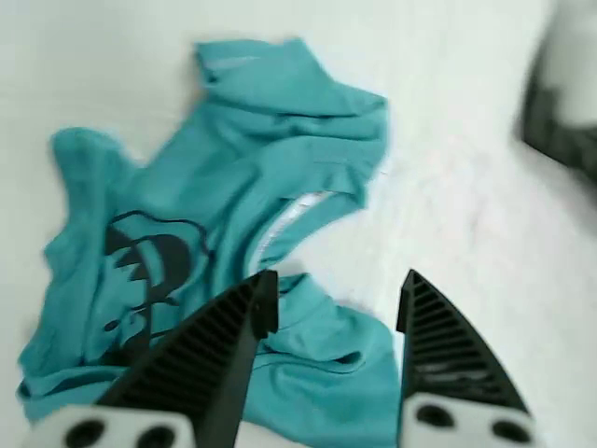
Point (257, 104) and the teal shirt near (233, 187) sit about 49 millimetres from each other.
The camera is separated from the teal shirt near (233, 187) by 246 millimetres.
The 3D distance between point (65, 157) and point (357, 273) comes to 199 millimetres.
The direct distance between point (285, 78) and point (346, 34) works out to 49 millimetres.
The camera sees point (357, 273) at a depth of 259 millimetres.
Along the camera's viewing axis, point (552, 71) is 236 millimetres out.
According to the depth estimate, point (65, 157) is 269 millimetres from the camera.
